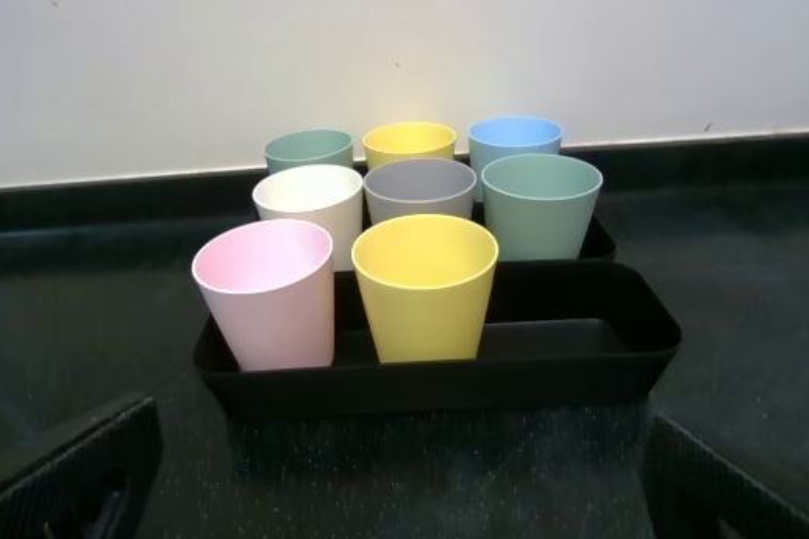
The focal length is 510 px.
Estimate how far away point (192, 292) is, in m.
0.421
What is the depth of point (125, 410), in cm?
9.1
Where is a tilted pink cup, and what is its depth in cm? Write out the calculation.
Pixel: (266, 292)
Endpoints: (204, 298), (332, 292)
Apparent span = sqrt((332 - 204)^2 + (298 - 292)^2) = 128 px
Actual span ≈ 6.8 cm
Depth = focal length * actual span / apparent span = 510 * 6.8 / 128 = 27.1 cm
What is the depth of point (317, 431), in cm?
28.4
